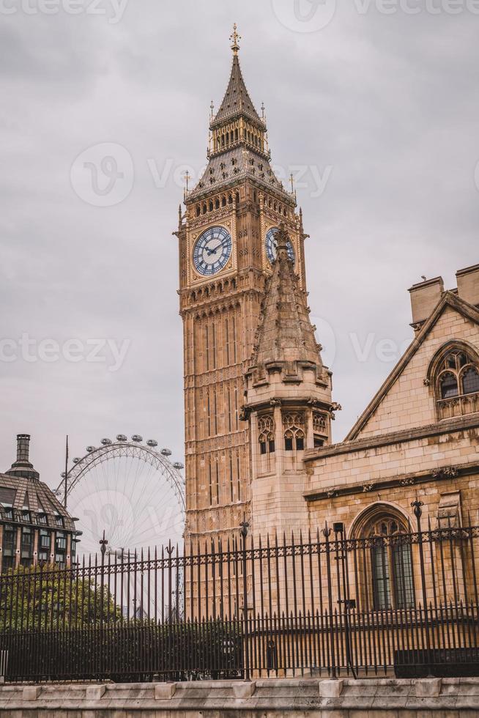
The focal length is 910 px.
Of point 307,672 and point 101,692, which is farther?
point 307,672

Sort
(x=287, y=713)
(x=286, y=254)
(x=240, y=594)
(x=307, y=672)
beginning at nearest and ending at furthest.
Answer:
(x=287, y=713), (x=307, y=672), (x=286, y=254), (x=240, y=594)

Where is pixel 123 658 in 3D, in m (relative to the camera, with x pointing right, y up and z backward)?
(-2.30, -5.93, -17.97)

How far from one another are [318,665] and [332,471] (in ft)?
25.8

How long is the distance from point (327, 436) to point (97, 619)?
8.67 meters

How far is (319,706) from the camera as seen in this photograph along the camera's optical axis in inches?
563

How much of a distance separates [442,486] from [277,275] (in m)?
8.06

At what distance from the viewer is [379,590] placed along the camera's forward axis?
22.0 meters

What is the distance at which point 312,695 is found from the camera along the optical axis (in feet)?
47.9

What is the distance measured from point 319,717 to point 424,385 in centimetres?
1359

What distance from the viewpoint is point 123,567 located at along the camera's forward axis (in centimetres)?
1798

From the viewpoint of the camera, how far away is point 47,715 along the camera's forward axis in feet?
56.4

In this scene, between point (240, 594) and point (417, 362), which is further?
point (240, 594)

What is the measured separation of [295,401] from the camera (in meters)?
24.2

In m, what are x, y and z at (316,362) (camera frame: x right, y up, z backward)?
(2.11, -0.09, -24.97)

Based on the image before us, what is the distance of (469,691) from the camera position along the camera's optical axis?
43.5ft

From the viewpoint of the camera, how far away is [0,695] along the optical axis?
61.1ft

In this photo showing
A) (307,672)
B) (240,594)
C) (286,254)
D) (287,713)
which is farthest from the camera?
(240,594)

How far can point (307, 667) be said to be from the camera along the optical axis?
52.7ft

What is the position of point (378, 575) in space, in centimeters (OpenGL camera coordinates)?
(340, -530, -2222)

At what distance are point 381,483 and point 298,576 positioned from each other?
3131 millimetres

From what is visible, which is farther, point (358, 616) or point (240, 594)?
point (240, 594)

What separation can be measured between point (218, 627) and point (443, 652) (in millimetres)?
4266
